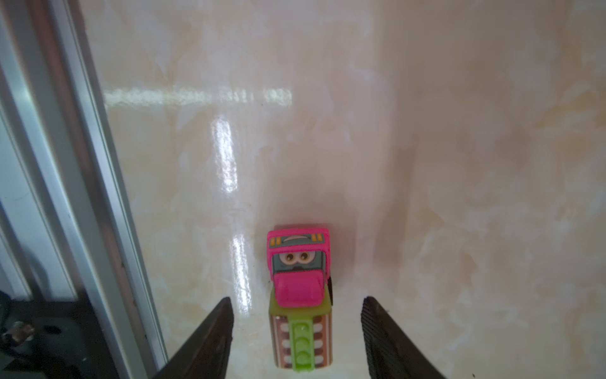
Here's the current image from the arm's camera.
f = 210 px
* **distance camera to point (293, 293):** 0.082 metres
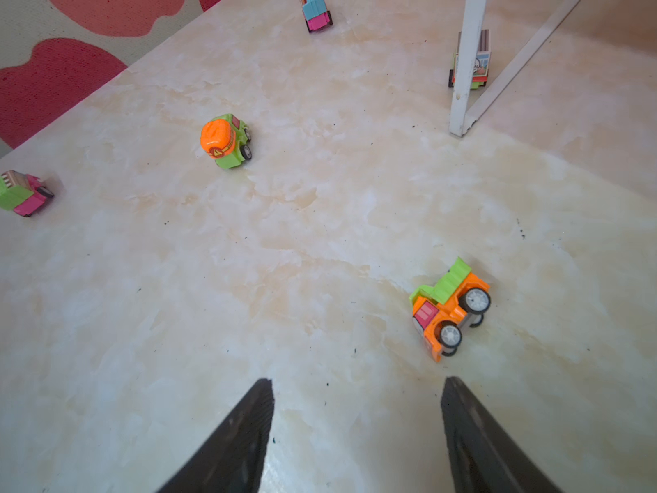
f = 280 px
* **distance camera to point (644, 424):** 0.120 metres
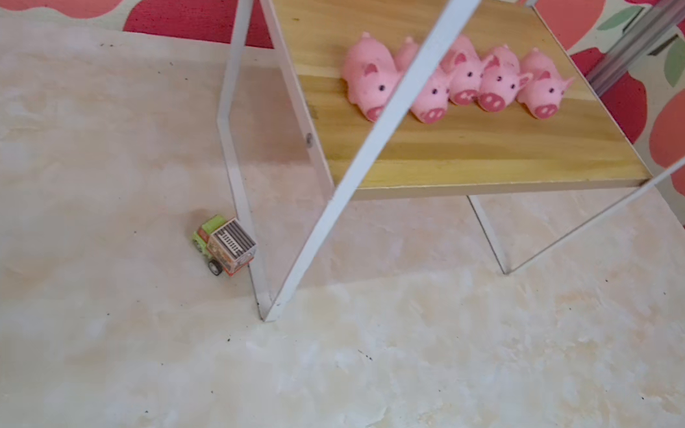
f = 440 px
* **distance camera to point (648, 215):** 0.679 metres
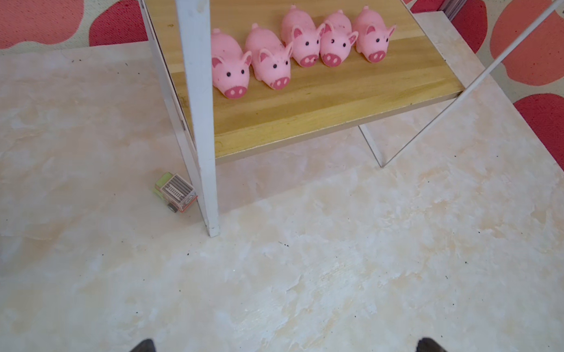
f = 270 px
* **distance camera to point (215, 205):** 0.258 metres
